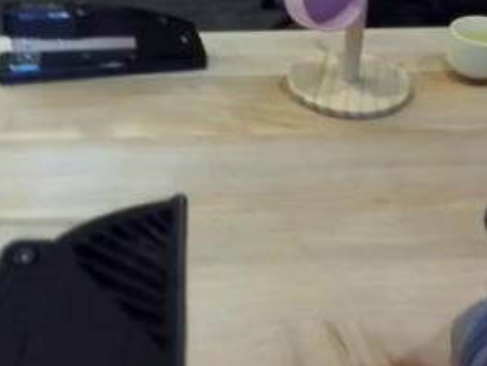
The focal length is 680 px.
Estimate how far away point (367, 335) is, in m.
0.364
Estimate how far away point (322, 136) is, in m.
0.514
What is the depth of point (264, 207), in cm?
45.0
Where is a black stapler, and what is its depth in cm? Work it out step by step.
Location: (77, 41)
Edges: (13, 44), (201, 44)
Size in pixels = 201 - 13 = 188 px
Real size: about 16.3 cm
Distance = focal length * real size / size in pixels = 680 * 16.3 / 188 = 59.0 cm
